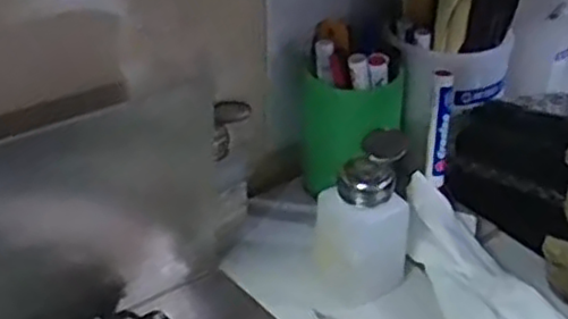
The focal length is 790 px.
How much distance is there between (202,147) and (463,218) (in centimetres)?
22.6

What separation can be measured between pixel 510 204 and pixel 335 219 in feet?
0.493

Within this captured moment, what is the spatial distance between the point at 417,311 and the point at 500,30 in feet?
0.900

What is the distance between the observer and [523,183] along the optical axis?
0.615 meters

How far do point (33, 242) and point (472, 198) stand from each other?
348 millimetres

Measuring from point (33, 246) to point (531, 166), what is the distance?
1.231ft

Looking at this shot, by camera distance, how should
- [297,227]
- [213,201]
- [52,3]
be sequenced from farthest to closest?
[297,227] > [213,201] > [52,3]

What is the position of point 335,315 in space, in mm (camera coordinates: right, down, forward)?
(38, 115, 587)

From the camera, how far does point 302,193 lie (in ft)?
2.391

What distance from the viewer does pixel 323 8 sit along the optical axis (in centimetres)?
67.7

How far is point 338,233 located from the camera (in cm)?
59.4

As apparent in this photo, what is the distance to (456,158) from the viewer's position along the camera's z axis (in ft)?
2.200

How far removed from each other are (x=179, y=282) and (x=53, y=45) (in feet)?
0.648

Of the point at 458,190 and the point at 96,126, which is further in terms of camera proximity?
the point at 458,190

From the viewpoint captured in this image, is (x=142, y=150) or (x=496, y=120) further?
(x=496, y=120)

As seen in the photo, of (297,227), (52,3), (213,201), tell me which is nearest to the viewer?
(52,3)

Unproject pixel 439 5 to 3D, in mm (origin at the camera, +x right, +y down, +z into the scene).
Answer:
(133, -132, 664)

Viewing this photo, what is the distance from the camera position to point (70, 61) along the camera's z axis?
587 mm

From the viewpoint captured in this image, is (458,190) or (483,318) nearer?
(483,318)

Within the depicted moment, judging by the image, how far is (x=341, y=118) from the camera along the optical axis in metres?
0.669

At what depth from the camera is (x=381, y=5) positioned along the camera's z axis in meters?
0.696

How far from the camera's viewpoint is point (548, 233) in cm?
60.6

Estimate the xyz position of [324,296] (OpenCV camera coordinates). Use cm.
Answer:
(3.1, 10.4, 60.0)
